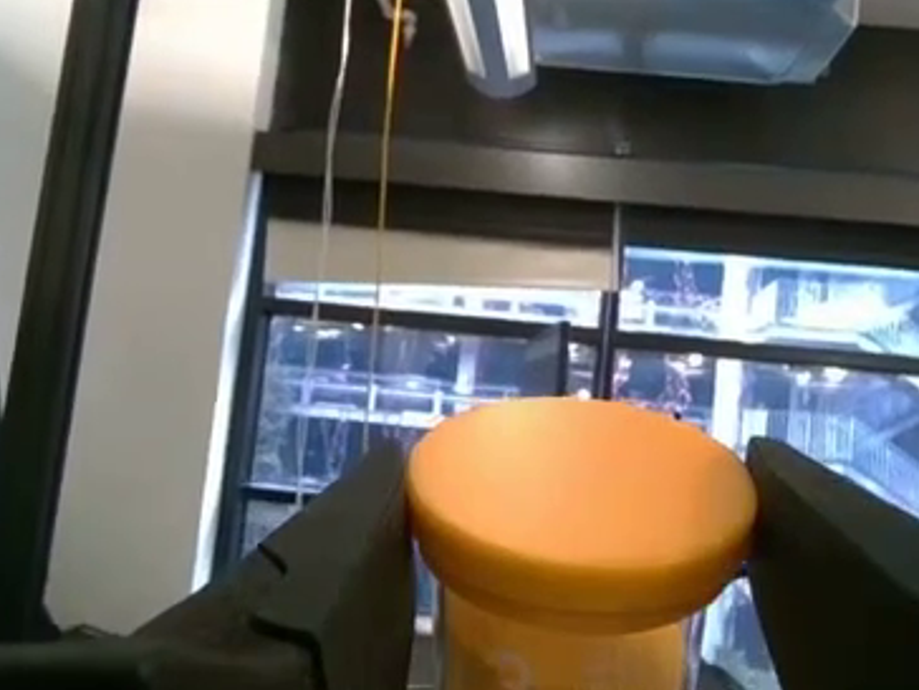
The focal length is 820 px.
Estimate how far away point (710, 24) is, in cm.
312.8
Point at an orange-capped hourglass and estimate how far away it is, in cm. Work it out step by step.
Location: (579, 572)
Edge pixels: (440, 591), (723, 591)
Size in pixels = 723 - 440 = 283 px
Real size ≈ 3.3 cm
Distance = focal length × real size / size in pixels = 820 × 3.3 / 283 = 9.6 cm
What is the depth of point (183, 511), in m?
3.433
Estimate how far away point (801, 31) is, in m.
3.122
